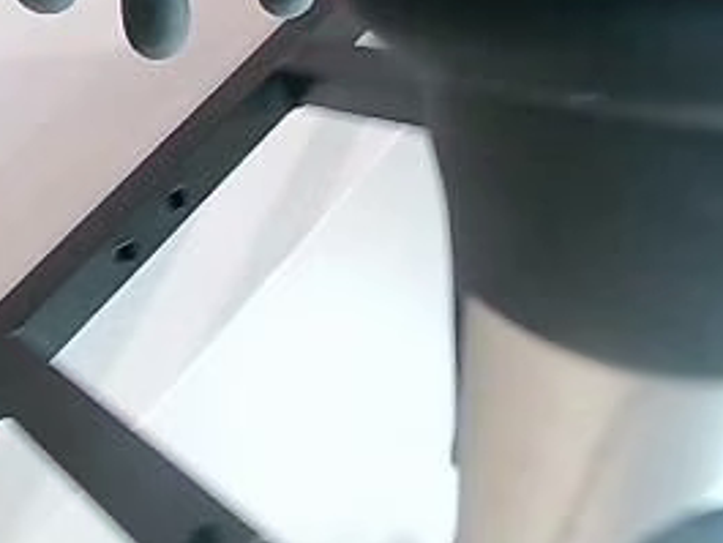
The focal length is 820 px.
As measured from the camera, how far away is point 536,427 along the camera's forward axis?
0.085 metres

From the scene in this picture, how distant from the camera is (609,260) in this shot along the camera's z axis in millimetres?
68

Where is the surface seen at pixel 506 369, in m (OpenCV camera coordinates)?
(0.013, 0.009, 0.082)

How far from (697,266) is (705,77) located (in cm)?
1.6

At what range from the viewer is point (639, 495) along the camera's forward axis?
8.7cm

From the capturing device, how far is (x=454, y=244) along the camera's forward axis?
0.082 metres

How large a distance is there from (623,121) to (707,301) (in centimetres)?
1.7

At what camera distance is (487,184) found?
70 mm

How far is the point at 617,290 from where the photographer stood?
70 millimetres

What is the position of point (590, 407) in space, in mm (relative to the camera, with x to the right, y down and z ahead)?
(19, 11, 79)

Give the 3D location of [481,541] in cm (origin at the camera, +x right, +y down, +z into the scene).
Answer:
(1.3, 3.1, 10.6)

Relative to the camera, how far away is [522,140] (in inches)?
2.54

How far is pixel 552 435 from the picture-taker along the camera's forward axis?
0.277 feet

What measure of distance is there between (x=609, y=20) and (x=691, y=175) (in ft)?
0.042

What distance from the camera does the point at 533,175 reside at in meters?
0.067
